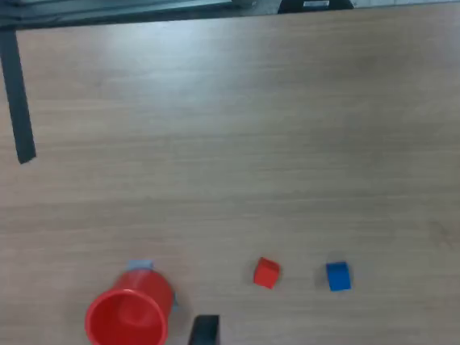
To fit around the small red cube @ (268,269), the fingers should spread 29 mm.
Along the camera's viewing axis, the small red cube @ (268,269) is 601 mm out.
